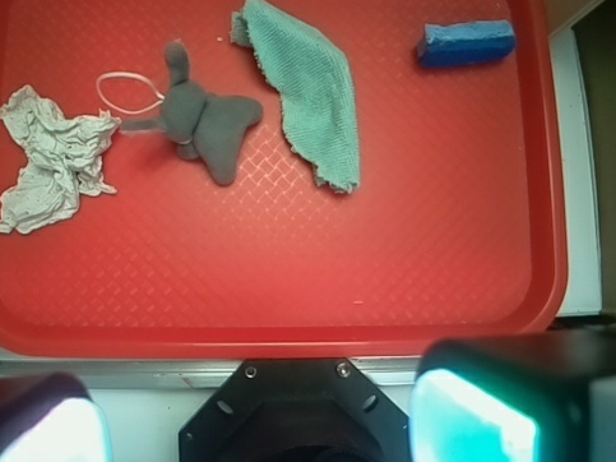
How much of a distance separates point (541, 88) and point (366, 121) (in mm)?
124

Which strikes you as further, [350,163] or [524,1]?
[524,1]

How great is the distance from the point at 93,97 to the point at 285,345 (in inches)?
8.25

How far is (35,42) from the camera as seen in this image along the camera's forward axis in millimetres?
273

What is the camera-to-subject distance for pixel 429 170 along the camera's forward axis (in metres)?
0.296

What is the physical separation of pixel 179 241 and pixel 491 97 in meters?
0.239

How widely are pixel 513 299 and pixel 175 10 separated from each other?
30.6cm

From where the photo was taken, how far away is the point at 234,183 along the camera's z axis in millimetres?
279

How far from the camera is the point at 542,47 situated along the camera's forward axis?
305mm

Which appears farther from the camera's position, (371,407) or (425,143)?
(425,143)

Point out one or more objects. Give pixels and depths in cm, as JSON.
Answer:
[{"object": "white paper", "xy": [50, 161], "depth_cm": 24.8}]

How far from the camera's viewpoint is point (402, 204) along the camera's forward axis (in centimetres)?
29.1

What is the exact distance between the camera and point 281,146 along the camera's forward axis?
0.285 metres

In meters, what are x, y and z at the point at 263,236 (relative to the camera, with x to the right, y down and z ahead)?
(-0.029, 0.004, 0.277)

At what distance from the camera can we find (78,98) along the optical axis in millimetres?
272

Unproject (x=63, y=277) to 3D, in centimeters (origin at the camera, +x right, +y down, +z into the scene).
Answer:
(-16.1, 3.0, 25.9)

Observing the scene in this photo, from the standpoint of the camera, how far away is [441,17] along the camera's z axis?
12.21 inches
